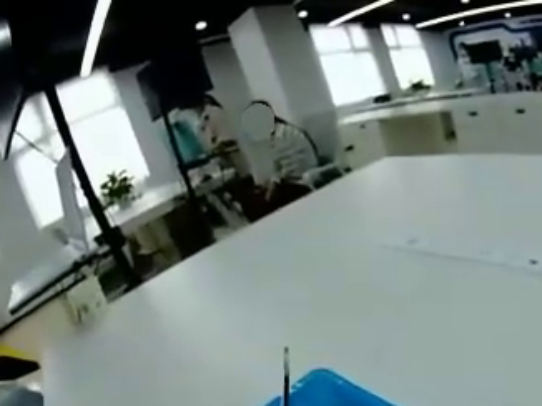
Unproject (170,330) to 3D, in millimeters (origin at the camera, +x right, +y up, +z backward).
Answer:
(-158, -192, -501)

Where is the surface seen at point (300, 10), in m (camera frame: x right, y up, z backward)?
(0.404, 2.937, -4.742)

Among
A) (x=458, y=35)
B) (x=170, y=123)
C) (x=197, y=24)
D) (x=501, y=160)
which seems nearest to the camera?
(x=501, y=160)

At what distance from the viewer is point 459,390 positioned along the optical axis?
230 millimetres

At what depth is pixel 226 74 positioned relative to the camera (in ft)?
15.71

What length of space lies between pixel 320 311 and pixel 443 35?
24.419 ft

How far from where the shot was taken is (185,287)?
0.65 metres

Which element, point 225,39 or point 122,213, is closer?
point 122,213

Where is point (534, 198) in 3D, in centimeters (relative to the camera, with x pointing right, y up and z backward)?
(48.0, 3.0, -51.5)

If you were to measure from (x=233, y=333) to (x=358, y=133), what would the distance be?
10.254 feet

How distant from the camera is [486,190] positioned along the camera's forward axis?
622 millimetres

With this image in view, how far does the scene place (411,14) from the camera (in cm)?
559.7

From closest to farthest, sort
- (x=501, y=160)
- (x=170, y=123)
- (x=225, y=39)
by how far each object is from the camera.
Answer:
(x=501, y=160), (x=170, y=123), (x=225, y=39)

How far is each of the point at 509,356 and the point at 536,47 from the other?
18.434 feet

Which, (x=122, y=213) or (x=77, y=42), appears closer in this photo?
(x=122, y=213)

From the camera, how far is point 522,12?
427.1 cm

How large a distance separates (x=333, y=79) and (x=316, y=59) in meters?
1.15

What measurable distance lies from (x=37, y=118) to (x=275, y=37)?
10.093 ft

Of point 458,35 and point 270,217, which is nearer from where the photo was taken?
point 270,217

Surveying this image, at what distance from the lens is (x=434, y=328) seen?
317mm

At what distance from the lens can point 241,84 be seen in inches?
192.41

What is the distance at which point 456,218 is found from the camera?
547 millimetres

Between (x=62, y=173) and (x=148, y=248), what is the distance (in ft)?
6.88
